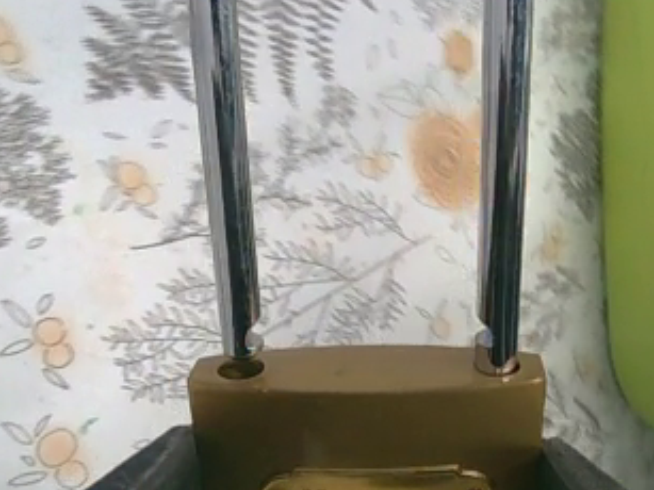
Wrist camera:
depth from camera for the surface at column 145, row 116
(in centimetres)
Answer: 30.3 centimetres
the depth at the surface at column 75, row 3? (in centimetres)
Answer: 29.6 centimetres
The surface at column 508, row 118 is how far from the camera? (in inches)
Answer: 4.6 inches
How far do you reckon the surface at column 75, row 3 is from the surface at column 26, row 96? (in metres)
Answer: 0.039 metres
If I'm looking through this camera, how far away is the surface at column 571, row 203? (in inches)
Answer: 17.2 inches
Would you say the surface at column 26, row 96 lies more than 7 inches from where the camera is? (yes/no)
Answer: yes
